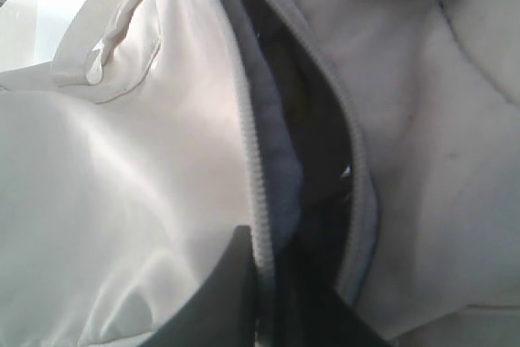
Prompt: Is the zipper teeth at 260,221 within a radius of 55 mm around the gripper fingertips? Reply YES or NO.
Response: YES

